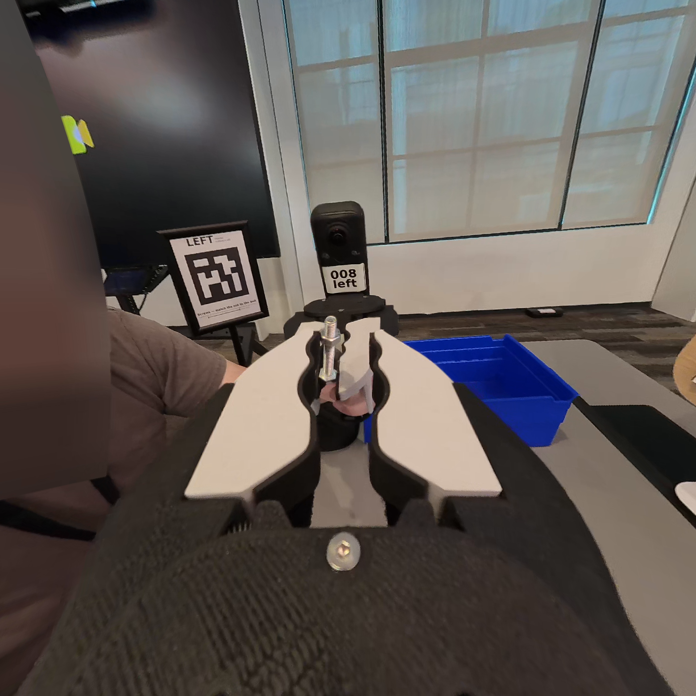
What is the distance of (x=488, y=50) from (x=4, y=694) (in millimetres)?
3493

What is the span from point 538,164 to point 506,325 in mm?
1379

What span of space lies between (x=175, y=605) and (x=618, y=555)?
44.7cm

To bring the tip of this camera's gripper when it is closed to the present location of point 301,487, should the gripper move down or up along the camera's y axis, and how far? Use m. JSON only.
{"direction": "down", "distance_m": 0.041}

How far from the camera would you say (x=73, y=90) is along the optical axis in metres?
1.229

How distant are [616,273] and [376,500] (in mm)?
3478

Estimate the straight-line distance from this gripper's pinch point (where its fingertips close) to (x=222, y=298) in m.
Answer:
0.891

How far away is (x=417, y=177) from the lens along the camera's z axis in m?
2.602

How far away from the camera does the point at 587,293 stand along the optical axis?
2.796m

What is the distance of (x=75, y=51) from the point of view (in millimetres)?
1171

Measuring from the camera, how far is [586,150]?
2.407 m

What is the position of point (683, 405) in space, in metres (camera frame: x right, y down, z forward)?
(0.572, 0.098, 0.498)

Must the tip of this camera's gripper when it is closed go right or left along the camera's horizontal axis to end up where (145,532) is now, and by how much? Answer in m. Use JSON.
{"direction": "left", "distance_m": 0.038}

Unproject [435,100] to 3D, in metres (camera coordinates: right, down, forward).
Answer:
(0.713, -2.006, 2.367)

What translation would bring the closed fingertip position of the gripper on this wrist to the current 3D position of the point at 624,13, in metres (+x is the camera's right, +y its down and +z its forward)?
(1.961, -2.364, 1.927)

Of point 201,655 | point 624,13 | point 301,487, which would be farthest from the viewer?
point 624,13

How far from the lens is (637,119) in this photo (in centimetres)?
229.7

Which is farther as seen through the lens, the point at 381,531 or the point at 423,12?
the point at 423,12

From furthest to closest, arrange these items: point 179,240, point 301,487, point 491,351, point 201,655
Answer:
1. point 179,240
2. point 491,351
3. point 301,487
4. point 201,655

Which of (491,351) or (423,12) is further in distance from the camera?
(423,12)

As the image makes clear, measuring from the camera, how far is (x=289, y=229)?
2.722 m

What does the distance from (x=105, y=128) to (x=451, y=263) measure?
2572mm

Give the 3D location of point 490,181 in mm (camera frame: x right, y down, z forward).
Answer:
(1255, -1462, 2569)

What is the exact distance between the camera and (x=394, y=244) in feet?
9.128

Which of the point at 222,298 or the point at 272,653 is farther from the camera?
the point at 222,298

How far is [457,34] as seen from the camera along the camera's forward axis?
2.194 m

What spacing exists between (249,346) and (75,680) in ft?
5.698
